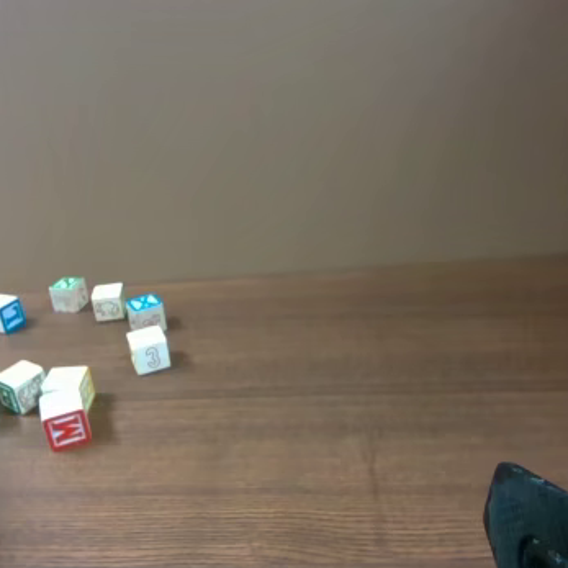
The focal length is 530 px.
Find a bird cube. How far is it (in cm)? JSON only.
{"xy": [149, 352], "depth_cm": 46.0}
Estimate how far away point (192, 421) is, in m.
0.40
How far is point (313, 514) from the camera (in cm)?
31.3
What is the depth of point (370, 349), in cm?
46.7
